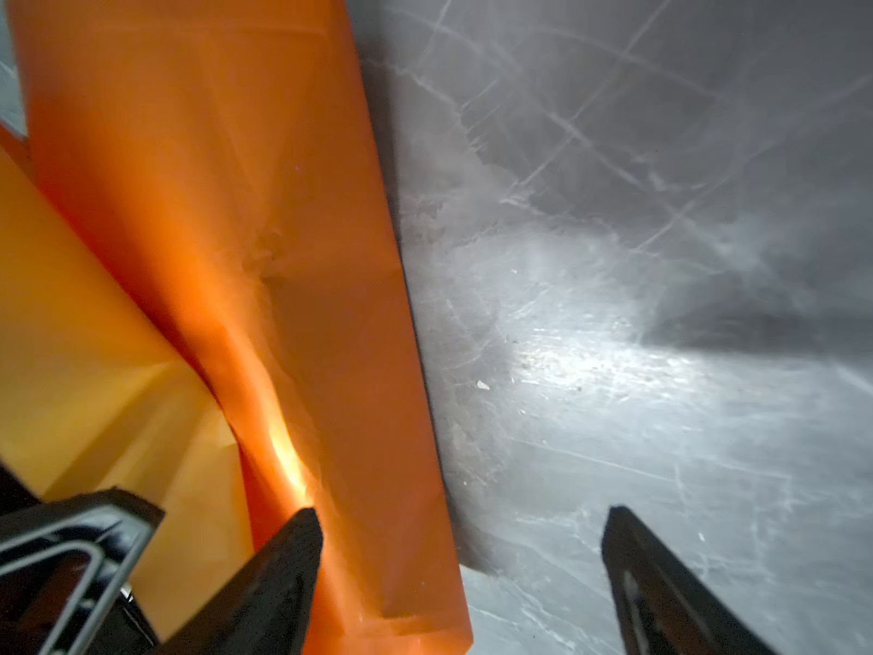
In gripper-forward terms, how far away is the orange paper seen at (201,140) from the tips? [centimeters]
5.6

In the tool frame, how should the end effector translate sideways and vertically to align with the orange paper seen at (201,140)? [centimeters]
7.4 to the left; 8.3 up

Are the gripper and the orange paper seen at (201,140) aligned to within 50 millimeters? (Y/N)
N

